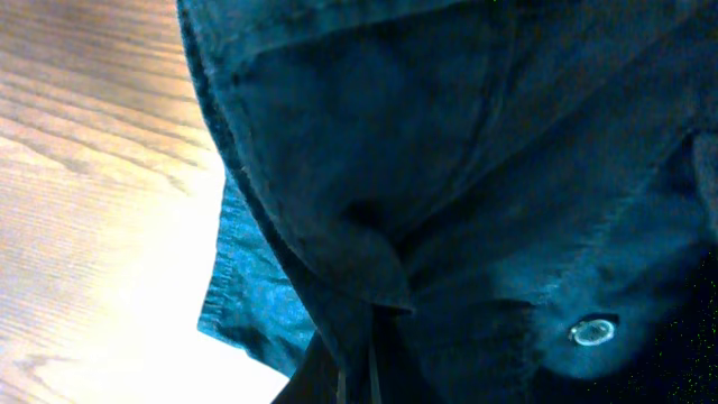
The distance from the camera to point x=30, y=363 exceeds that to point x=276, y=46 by 7.6 in.
